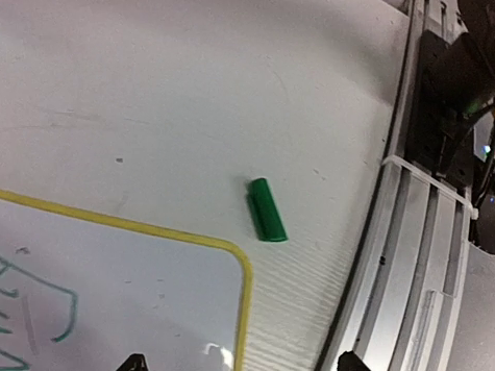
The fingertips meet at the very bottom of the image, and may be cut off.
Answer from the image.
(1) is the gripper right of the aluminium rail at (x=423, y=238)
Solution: Nope
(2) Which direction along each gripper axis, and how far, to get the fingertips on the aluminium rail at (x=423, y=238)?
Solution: 5.0 inches to the right, 1.8 inches down and 5.4 inches forward
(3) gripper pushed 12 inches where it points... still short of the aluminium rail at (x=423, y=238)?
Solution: Nope
